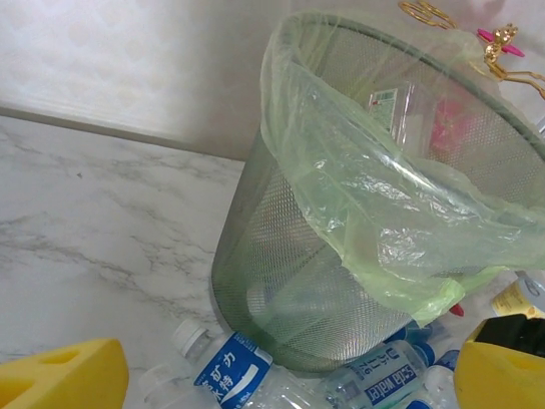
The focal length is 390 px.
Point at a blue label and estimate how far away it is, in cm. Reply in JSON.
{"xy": [238, 368], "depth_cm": 33.5}
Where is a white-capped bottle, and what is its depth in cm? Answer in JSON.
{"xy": [255, 391], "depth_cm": 33.4}
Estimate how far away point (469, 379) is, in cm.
8.8
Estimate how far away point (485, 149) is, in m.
0.389
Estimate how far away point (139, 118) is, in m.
0.571
